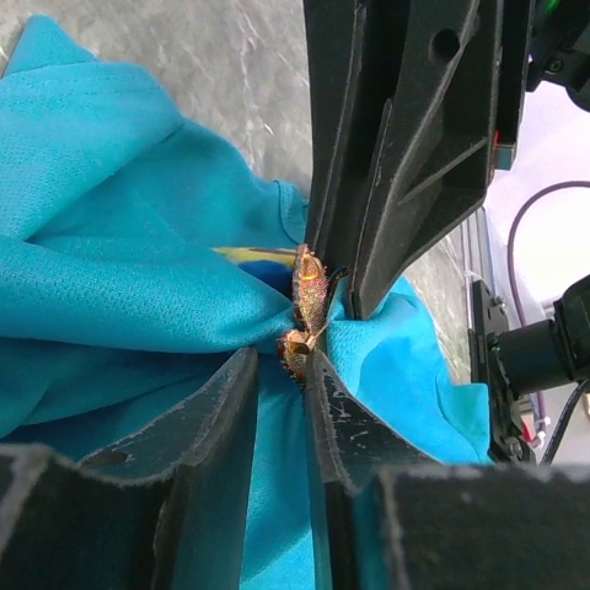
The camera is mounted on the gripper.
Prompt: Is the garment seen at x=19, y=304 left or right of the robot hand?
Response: Left for the garment.

